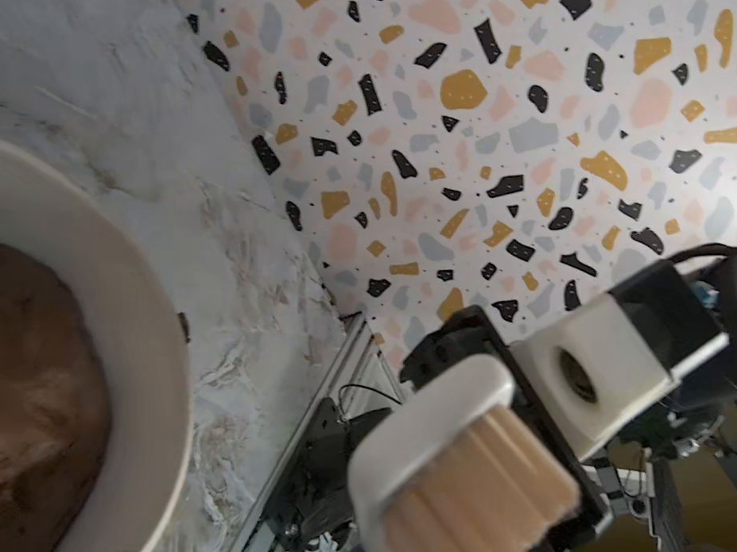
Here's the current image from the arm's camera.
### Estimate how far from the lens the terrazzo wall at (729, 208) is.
28.5 inches

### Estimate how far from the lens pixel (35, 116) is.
19.2 inches

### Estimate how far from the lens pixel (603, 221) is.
30.3 inches

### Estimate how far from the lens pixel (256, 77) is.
31.9 inches

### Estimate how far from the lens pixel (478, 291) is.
33.7 inches

